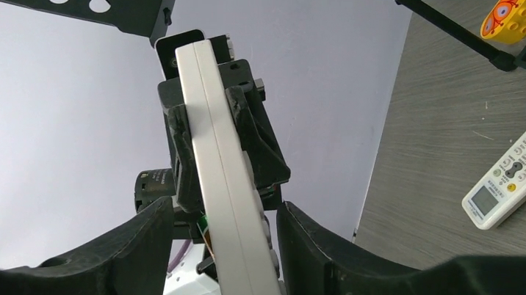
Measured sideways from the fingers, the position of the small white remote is 298 mm to the right.
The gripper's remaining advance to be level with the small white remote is 122 mm.
